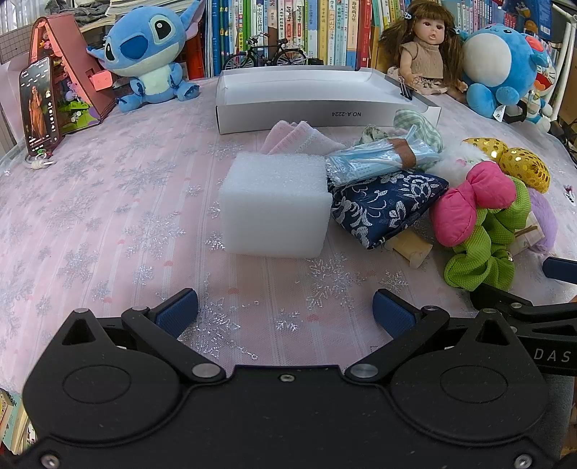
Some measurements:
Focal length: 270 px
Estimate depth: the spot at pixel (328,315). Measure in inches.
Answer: 5.8 in
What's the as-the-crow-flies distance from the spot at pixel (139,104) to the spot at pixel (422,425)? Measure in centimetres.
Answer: 52.5 cm
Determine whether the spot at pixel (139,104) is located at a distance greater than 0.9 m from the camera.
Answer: Nope
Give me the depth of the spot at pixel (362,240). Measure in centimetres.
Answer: 14.9 cm
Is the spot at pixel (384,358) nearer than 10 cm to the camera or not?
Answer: Yep
